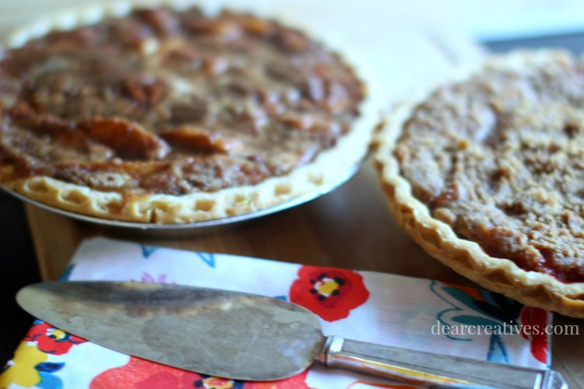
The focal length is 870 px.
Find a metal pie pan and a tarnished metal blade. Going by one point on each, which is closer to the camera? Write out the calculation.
Metal pie pan: pixel (187, 228), depth ≈ 51.4 cm
Tarnished metal blade: pixel (184, 326), depth ≈ 44.8 cm
Depths: 44.8 < 51.4
Closer: tarnished metal blade
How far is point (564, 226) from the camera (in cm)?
48.1
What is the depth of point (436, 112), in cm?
58.1
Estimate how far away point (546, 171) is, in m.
0.519
